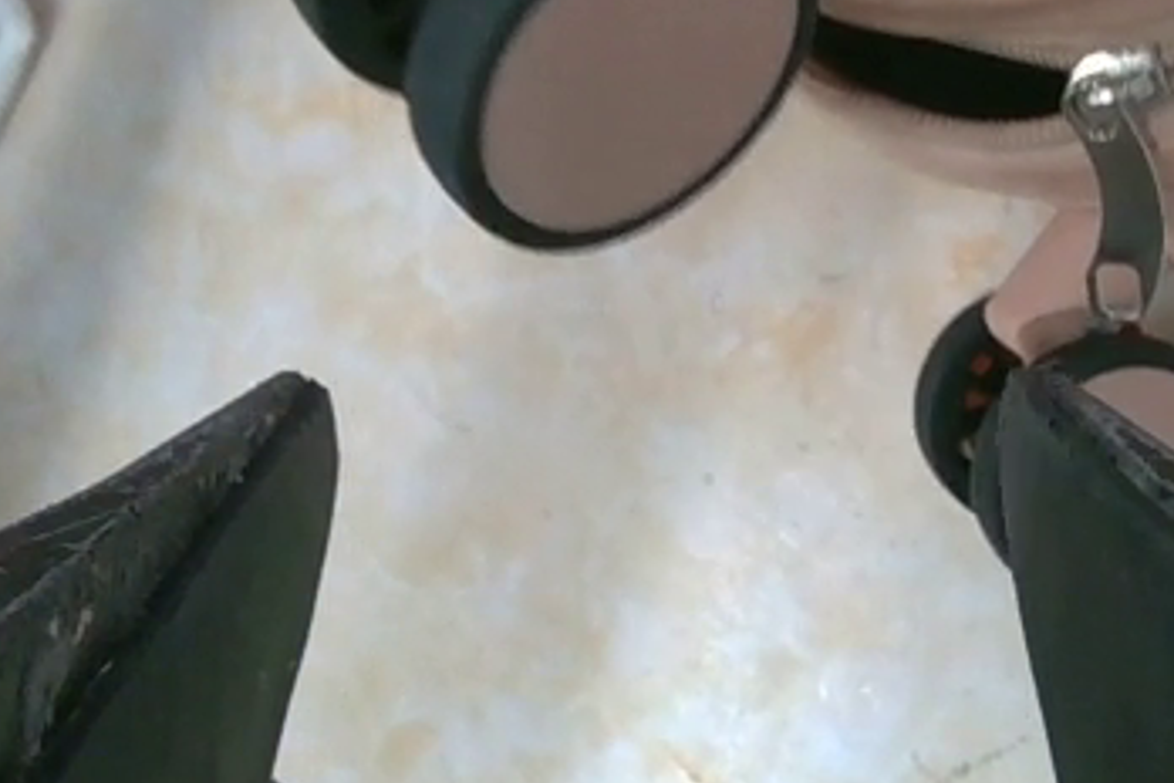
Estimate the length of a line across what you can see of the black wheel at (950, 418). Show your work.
Actual span ≈ 3.4 cm
Edge pixels: (932, 472), (984, 322)
Span in the image = √((984 − 932)² + (472 − 322)²) = 159 px
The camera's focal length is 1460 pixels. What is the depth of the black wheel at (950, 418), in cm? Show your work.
Distance = focal length × actual span / span in the image = 1460 × 3.4 / 159 = 31.2 cm
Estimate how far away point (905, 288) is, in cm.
36.4
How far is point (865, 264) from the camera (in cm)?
37.2
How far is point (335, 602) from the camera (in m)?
0.438
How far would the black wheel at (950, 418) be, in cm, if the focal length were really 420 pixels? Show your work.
Distance = focal length × actual span / span in the image = 420 × 3.4 / 159 = 9.0 cm
